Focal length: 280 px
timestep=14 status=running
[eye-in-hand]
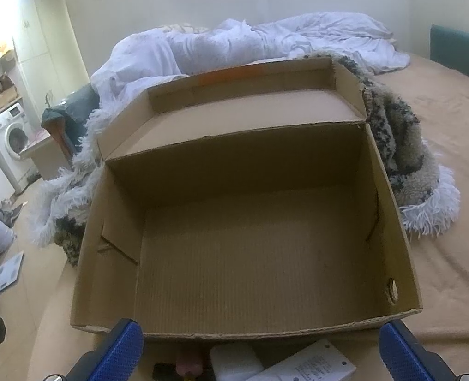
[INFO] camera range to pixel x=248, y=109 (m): 0.337
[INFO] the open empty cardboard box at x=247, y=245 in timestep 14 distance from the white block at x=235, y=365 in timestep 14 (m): 0.138
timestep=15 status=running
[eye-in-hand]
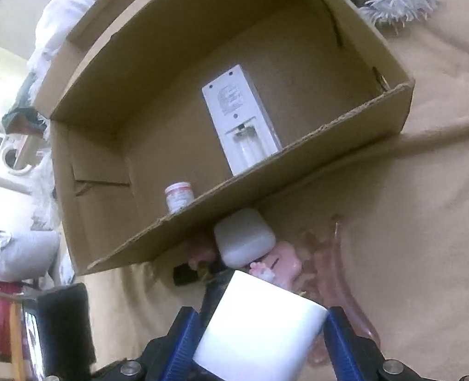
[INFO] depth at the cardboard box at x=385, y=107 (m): 0.133
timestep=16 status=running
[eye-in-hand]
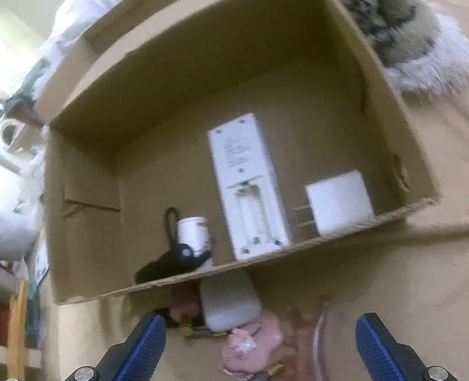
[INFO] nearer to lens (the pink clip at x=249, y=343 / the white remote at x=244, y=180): pink clip
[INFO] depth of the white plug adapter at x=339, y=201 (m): 0.189
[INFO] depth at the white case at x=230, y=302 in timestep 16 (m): 0.193
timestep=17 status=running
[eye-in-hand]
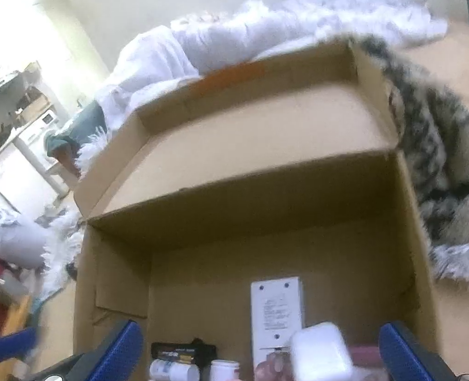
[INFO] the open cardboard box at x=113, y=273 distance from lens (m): 0.271
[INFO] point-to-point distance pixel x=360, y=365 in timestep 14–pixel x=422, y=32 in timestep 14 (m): 1.803
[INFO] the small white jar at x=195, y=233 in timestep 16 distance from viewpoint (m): 0.236
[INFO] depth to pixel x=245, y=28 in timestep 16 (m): 0.211
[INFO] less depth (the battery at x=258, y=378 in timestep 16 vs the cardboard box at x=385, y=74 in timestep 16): cardboard box
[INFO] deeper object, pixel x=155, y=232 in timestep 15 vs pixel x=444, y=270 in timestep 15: pixel x=155, y=232 in timestep 15
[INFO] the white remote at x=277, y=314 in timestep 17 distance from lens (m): 0.219
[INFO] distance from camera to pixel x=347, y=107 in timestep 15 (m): 0.209
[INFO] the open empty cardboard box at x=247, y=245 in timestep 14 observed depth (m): 0.315
